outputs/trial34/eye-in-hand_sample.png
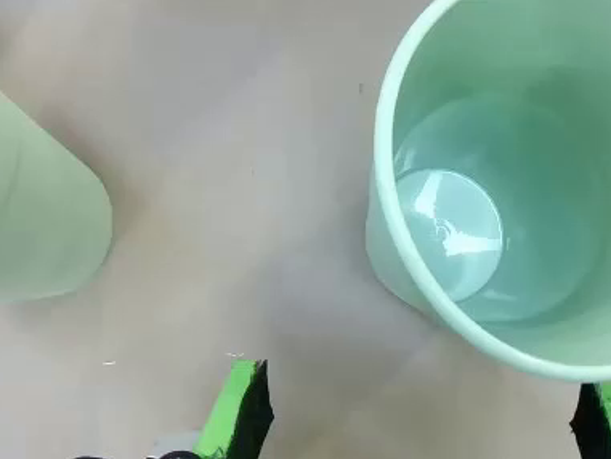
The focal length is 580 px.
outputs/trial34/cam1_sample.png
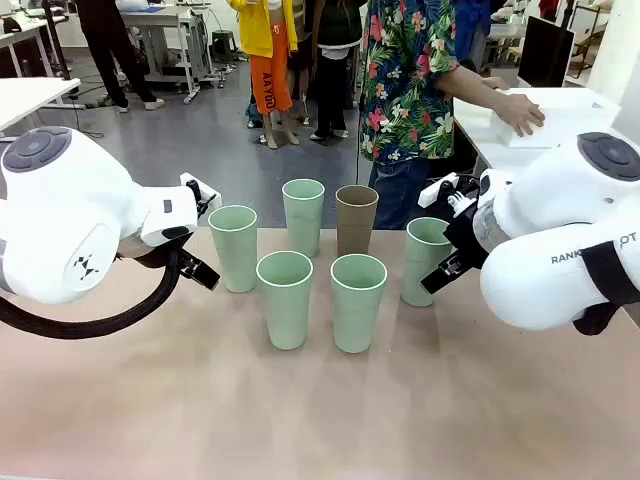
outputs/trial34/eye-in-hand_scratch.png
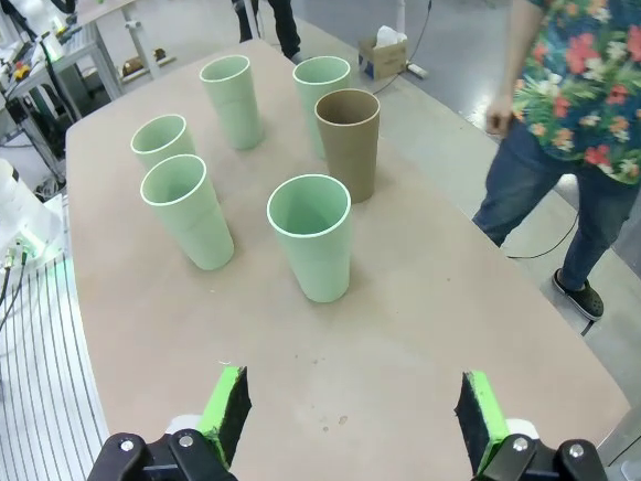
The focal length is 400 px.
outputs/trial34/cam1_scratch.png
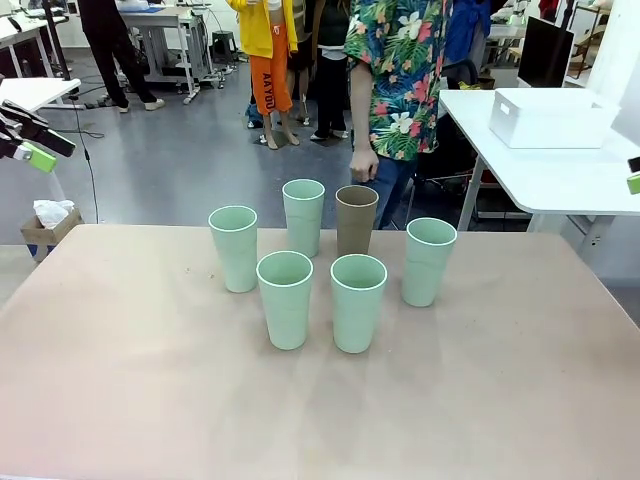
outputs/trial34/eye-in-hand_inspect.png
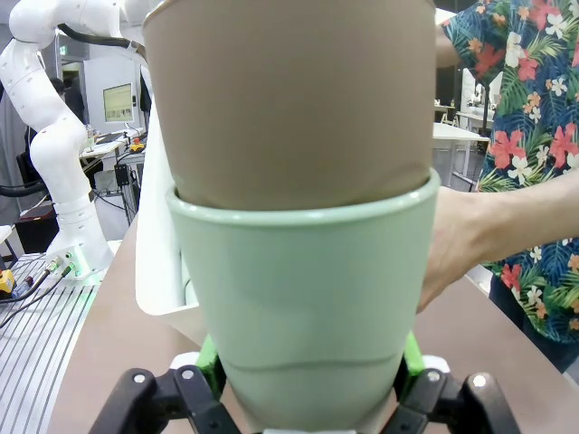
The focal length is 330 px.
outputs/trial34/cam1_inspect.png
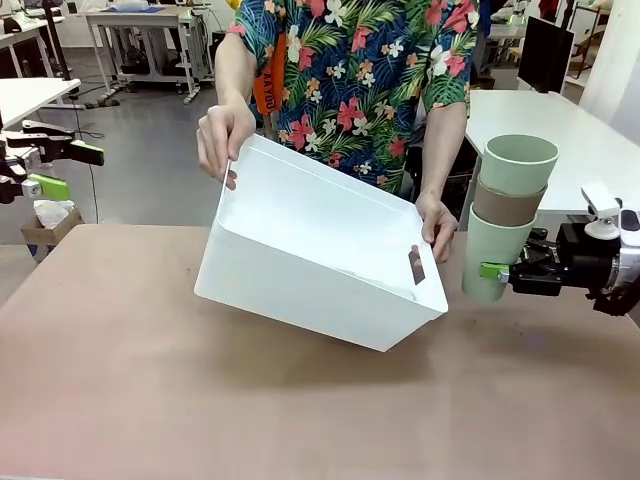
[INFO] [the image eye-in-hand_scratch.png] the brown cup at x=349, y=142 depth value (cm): 50.8
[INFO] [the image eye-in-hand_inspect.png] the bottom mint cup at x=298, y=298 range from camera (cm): 7.2
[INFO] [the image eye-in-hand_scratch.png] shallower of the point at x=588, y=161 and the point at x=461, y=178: point at x=588, y=161
